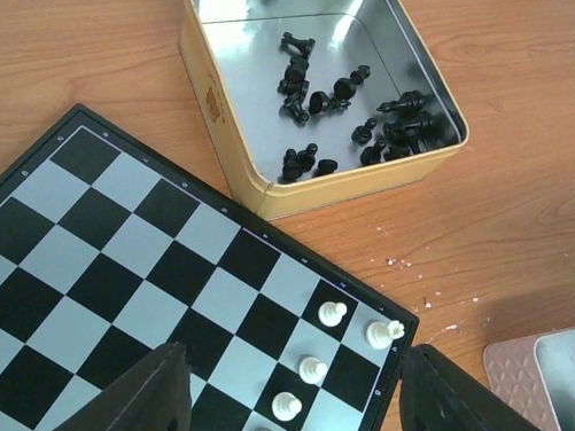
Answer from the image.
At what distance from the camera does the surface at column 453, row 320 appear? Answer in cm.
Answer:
About 34.4 cm
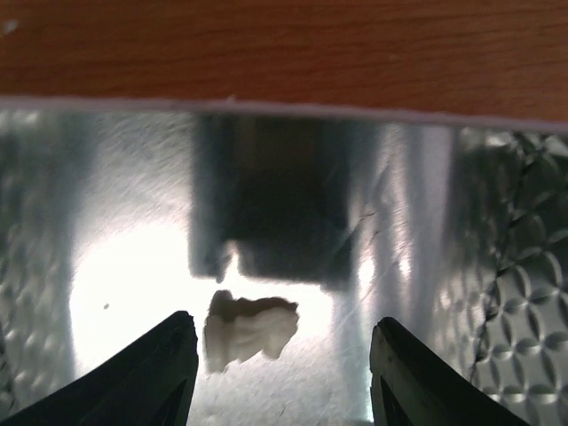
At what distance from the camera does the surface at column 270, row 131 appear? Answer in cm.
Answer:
About 10.4 cm
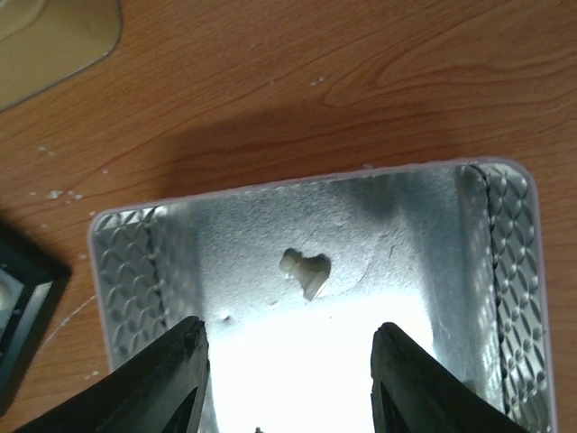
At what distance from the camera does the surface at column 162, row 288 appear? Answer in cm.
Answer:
About 19.5 cm
